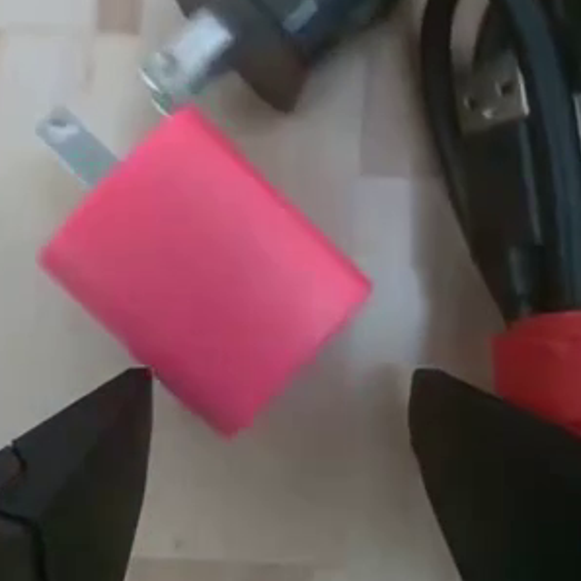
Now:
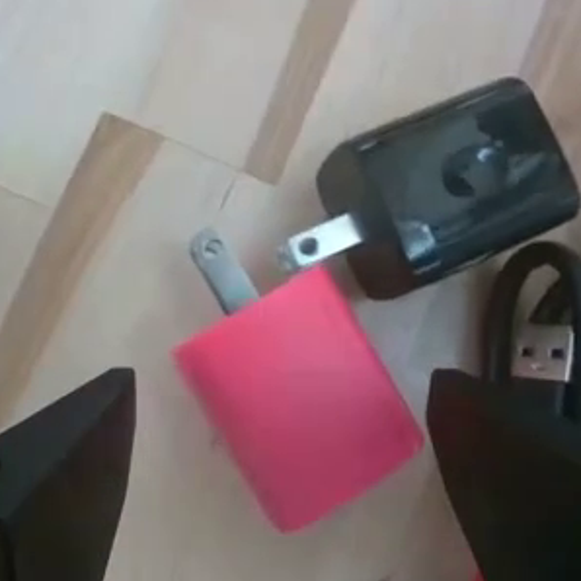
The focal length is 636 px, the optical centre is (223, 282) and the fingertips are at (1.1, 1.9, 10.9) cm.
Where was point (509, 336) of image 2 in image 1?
[453, 92]
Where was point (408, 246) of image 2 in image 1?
[286, 20]
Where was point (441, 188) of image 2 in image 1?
out of view
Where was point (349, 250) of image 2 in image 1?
[227, 56]
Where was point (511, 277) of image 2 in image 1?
[437, 24]
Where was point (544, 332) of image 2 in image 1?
[488, 71]
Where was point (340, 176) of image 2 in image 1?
out of view
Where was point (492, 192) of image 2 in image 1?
out of view
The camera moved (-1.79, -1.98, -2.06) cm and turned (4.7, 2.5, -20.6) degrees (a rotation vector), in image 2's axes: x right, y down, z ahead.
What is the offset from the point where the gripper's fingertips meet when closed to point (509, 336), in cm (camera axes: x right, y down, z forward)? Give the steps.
Same point in image 1: (453, 92)
Lens distortion: small
Without the rotation = (453, 92) rotated by (-4.7, -2.5, 20.6) degrees = (460, 234)
Shift in y = 234 - 336 = -102 px
Pixels from centre = 234 - 282 = -48 px
Depth = (focal length * move down - pixels from centre * move ahead) / shift = (636 * (-1.98) - (-48) * (-2.06)) / (-102) = (-1259.28 - 98.88) / (-102) = -1358.16 / (-102) = 13.3 cm
Right of the camera = (x - centre x) * depth / focal length = (509 - 223) * 13.3 / 636 = 6.0 cm
Down from the camera = (y - centre y) * depth / focal length = (336 - 282) * 13.3 / 636 = 1.1 cm
From the fingertips = (right, down, depth) - fingertips = (6.0, 1.1, 13.3) - (1.1, 1.9, 10.9) = (4.9, -0.8, 2.4) cm
Between the fingers? no
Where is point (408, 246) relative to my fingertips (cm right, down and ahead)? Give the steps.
Same point in image 1: (286, 20)
Lens distortion: small
Without the rotation = (286, 20) rotated by (-4.7, -2.5, 20.6) degrees = (333, 112)
Shift in y = 112 - 246 = -134 px
Pixels from centre = 112 - 282 = -170 px
Depth = (focal length * move down - pixels from centre * move ahead) / shift = (636 * (-1.98) - (-170) * (-2.06)) / (-134) = (-1259.28 - 350.2) / (-134) = -1609.48 / (-134) = 12.0 cm
Right of the camera = (x - centre x) * depth / focal length = (408 - 223) * 12.0 / 636 = 3.5 cm
Down from the camera = (y - centre y) * depth / focal length = (246 - 282) * 12.0 / 636 = -0.7 cm
From the fingertips = (right, down, depth) - fingertips = (3.5, -0.7, 12.0) - (1.1, 1.9, 10.9) = (2.4, -2.6, 1.1) cm
Between the fingers? no
